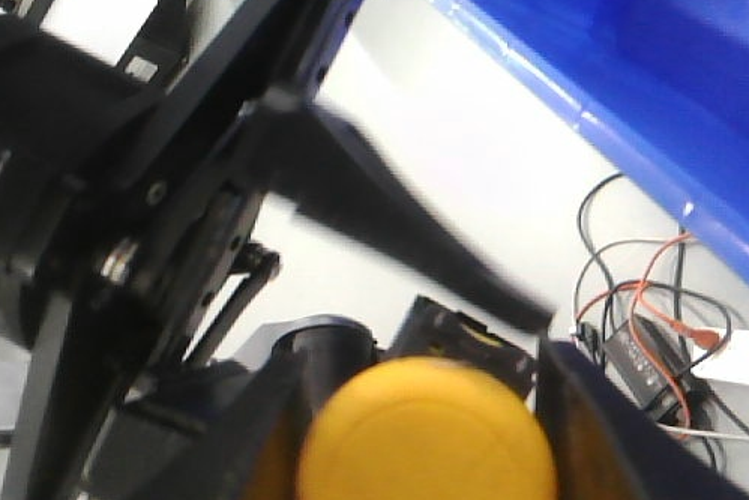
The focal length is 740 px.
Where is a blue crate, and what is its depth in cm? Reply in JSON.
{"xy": [695, 6], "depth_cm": 47.0}
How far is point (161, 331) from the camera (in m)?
0.165
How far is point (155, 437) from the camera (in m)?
0.150
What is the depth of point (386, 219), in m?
0.159
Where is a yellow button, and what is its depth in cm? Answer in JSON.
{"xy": [430, 481], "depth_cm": 9.9}
